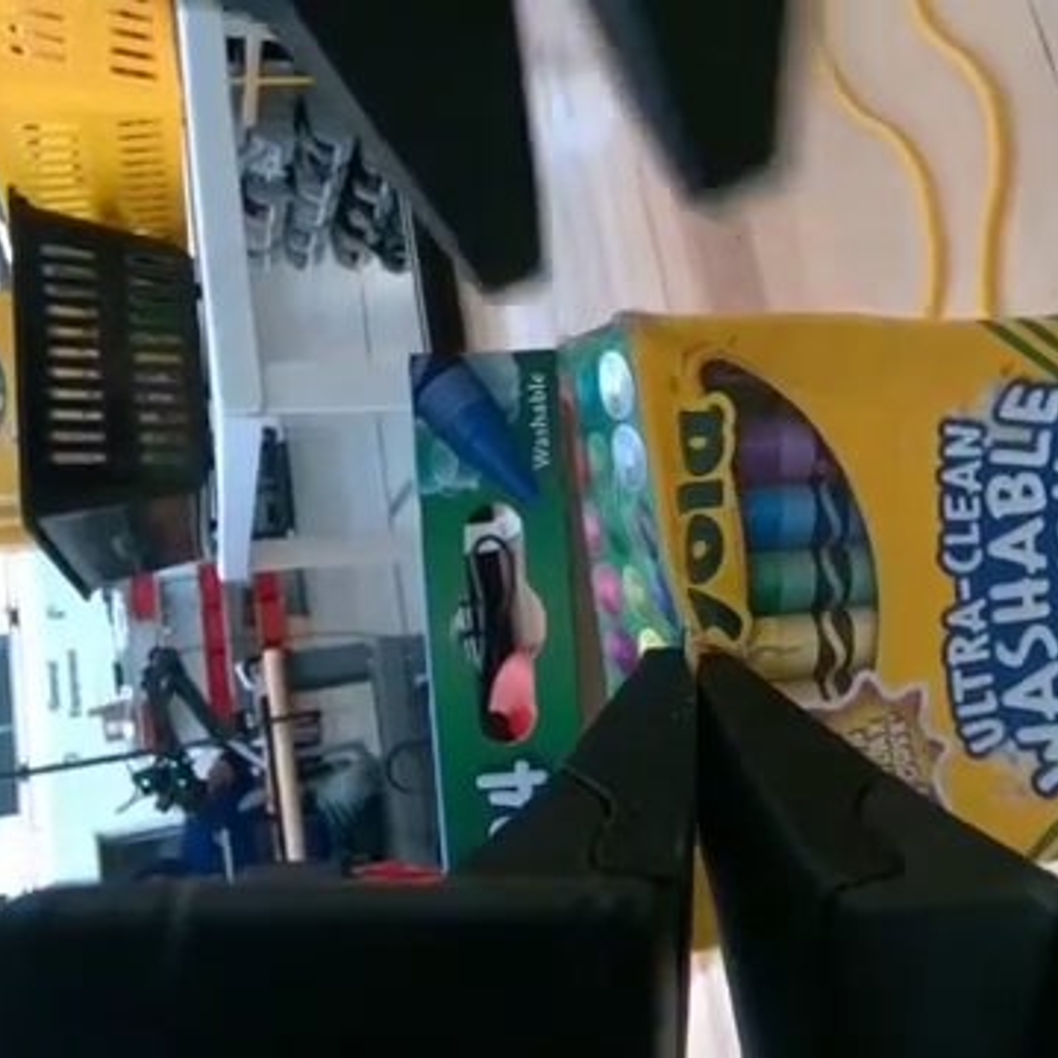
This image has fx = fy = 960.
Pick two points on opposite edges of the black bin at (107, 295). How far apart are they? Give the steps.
Actual size: about 13.1 cm
Opposite edges: (105, 226), (120, 579)
Size in the image = sqrt((120 - 105)^2 + (579 - 226)^2) = 353 px
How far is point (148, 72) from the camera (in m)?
0.296
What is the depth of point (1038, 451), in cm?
12.1
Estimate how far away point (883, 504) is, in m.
0.115
